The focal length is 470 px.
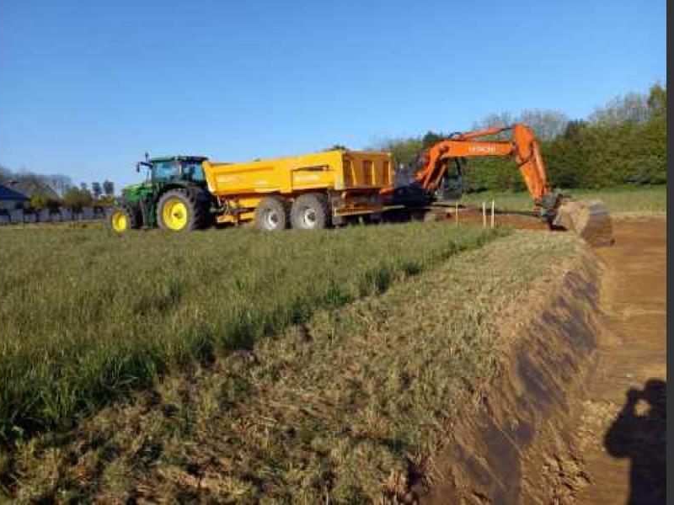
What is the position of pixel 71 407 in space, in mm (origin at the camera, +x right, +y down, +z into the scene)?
(-1510, 883, 2653)

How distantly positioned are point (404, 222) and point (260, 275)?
989cm

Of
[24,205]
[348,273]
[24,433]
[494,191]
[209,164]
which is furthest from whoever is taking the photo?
[24,205]

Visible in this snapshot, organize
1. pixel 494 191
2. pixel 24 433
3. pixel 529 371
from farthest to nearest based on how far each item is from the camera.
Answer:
1. pixel 494 191
2. pixel 529 371
3. pixel 24 433

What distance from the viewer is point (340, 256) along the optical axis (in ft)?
26.5

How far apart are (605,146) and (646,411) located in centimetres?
3195

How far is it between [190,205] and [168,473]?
43.5 feet

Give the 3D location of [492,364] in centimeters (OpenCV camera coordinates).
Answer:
(125, 90, 382)

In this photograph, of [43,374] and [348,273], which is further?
[348,273]

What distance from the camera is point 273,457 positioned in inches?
96.1

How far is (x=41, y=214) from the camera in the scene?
131 feet

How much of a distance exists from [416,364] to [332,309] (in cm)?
156

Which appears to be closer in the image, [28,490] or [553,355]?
[28,490]

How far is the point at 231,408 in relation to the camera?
290 cm

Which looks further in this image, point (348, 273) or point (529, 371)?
point (348, 273)

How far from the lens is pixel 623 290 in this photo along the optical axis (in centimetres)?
832

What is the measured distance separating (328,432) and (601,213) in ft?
38.3

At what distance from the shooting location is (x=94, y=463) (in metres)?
2.26

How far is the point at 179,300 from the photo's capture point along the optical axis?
17.0ft

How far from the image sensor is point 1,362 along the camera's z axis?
2.99m

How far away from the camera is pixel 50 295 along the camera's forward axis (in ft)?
16.7

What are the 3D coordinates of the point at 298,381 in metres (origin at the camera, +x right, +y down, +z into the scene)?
(-0.27, 0.91, 3.32)

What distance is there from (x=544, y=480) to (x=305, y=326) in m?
2.25
